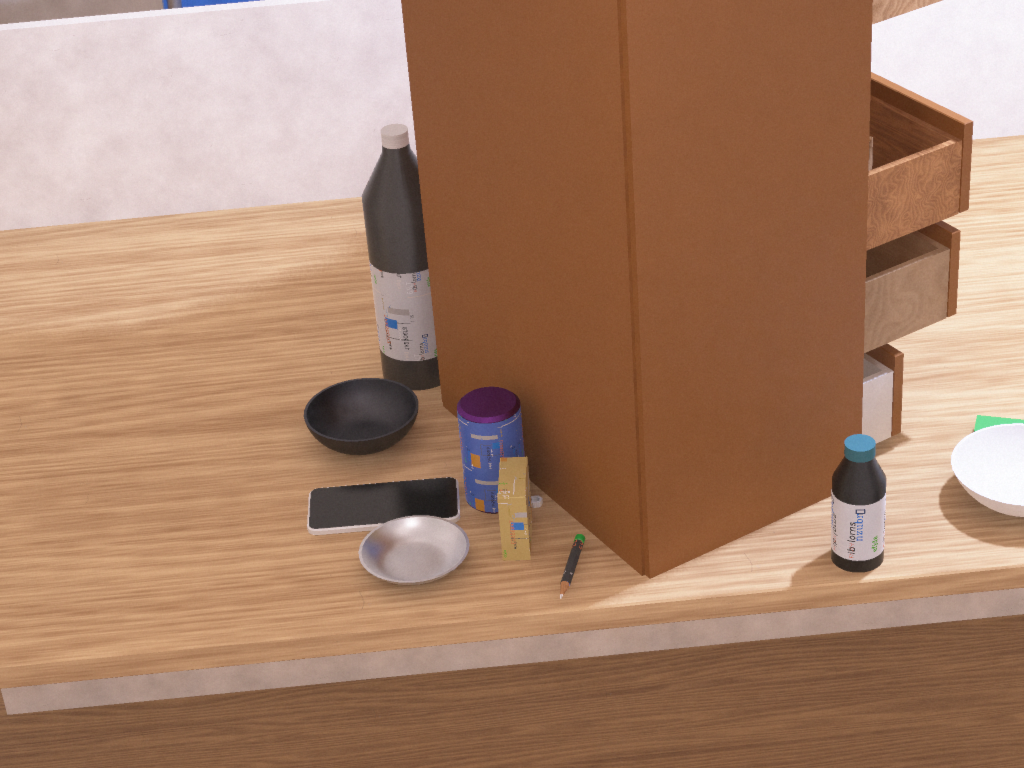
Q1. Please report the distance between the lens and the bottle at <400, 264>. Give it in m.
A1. 2.35

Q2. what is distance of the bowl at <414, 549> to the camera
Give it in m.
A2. 2.18

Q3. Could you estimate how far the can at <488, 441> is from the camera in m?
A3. 2.17

